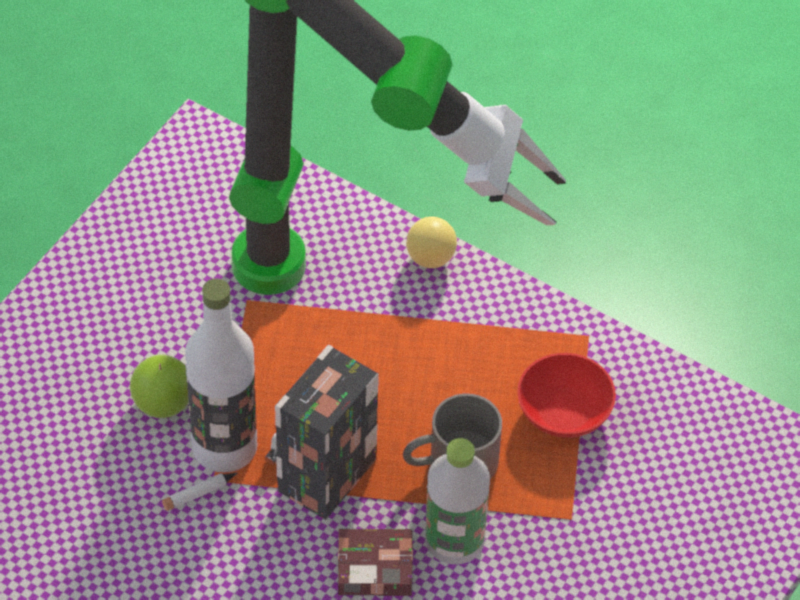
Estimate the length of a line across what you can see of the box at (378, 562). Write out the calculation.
Actual size ≈ 8.2 cm
Opposite edges: (338, 562), (411, 562)
Apparent size = 411 − 338 = 73 px
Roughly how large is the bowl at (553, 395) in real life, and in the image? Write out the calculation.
Actual size ≈ 11.3 cm
Opposite edges: (518, 395), (615, 395)
Apparent size = 615 − 518 = 97 px
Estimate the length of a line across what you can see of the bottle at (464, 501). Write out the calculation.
Actual size ≈ 6.6 cm
Opposite edges: (427, 499), (487, 503)
Apparent size = √((487 − 427)² + (503 − 499)²) = 60 px
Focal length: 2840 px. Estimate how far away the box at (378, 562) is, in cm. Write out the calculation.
Depth = focal length × actual size ÷ apparent size = 2840 × 8.2 ÷ 73 = 319.0 cm
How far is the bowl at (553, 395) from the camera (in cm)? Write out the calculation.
Depth = focal length × actual size ÷ apparent size = 2840 × 11.3 ÷ 97 = 330.8 cm
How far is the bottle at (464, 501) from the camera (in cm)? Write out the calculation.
Depth = focal length × actual size ÷ apparent size = 2840 × 6.6 ÷ 60 = 312.4 cm
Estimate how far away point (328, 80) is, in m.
4.83
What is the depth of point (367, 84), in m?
4.82
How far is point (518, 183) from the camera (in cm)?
469.9
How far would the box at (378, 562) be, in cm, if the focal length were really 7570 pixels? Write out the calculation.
Depth = focal length × actual size ÷ apparent size = 7570 × 8.2 ÷ 73 = 850.3 cm
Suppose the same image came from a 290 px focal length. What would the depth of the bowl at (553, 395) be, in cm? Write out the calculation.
Depth = focal length × actual size ÷ apparent size = 290 × 11.3 ÷ 97 = 33.8 cm
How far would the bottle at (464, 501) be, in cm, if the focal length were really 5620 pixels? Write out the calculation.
Depth = focal length × actual size ÷ apparent size = 5620 × 6.6 ÷ 60 = 618.2 cm
